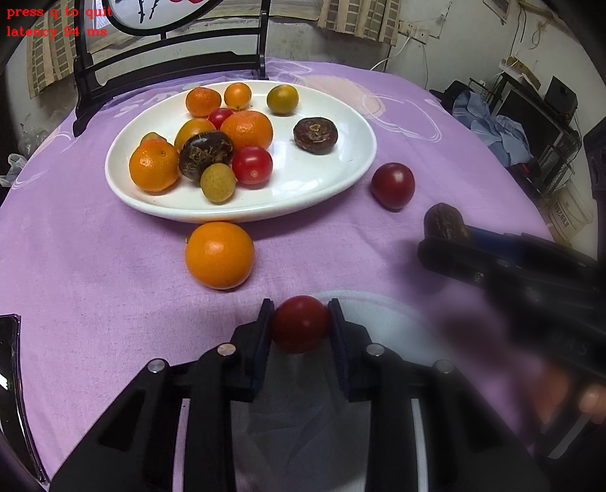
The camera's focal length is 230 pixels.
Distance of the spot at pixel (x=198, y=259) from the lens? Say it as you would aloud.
eleven centimetres

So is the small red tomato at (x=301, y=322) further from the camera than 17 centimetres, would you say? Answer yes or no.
no

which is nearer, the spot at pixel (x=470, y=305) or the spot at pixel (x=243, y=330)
the spot at pixel (x=243, y=330)

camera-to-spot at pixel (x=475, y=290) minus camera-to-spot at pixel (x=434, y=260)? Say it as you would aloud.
four centimetres

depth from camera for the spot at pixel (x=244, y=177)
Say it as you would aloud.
sixteen centimetres

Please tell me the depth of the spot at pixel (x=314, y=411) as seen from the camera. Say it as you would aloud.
ten centimetres

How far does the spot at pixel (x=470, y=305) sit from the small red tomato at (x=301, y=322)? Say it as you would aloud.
fourteen centimetres

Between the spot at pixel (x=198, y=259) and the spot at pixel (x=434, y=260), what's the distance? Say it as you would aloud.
twelve centimetres

